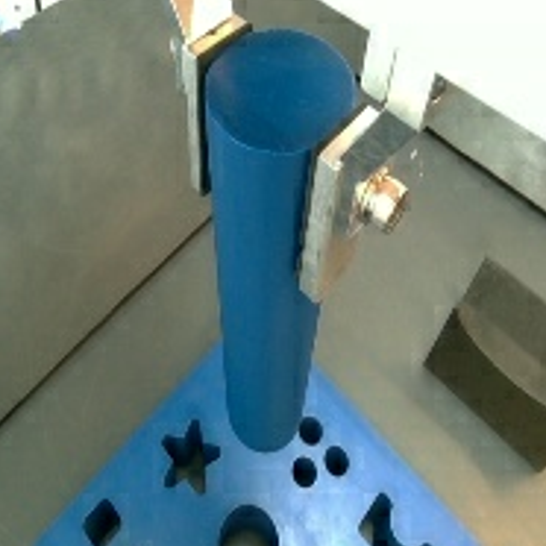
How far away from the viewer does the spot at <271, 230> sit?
12.8 centimeters
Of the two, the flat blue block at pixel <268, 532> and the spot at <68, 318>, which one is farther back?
the spot at <68, 318>
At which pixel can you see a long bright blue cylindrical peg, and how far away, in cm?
<262, 253>, 13.4 centimeters
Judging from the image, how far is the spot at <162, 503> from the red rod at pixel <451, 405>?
I can't spot any red rod.
